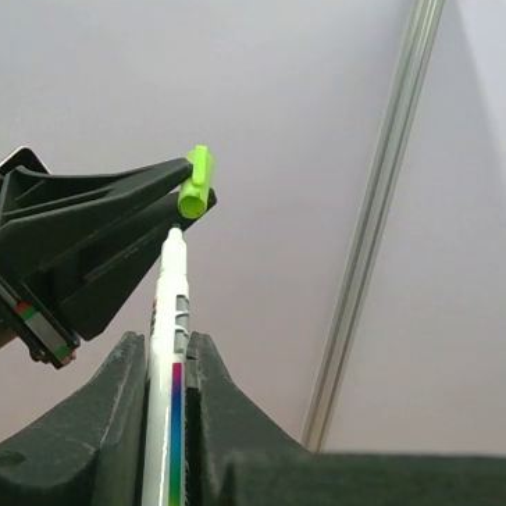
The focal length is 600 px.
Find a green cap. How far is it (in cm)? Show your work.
Position in the image: (196, 186)
Endpoints: (190, 219), (201, 144)
Size in the image = sqrt((201 - 190)**2 + (219 - 144)**2) = 76 px
Actual size ~ 3.1 cm
Distance from the camera = focal length * actual size / size in the image = 600 * 3.1 / 76 = 24.5 cm
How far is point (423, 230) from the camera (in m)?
0.88
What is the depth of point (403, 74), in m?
0.86
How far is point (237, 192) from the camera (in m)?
0.83
